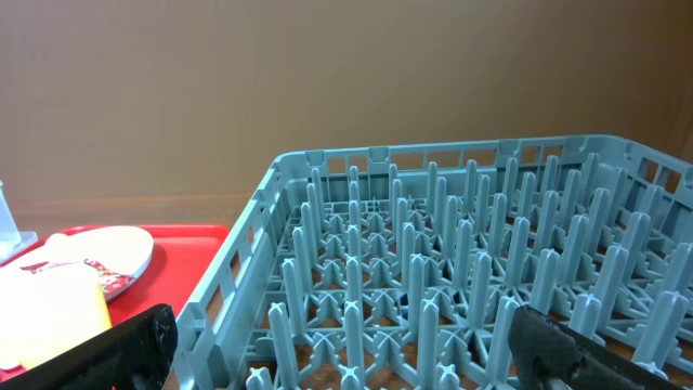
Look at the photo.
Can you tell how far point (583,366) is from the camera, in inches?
2.7
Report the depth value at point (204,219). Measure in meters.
0.566
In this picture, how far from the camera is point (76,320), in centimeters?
28.0
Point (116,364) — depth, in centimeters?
7.0
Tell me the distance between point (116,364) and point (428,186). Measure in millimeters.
457
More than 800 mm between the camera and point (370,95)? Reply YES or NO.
NO
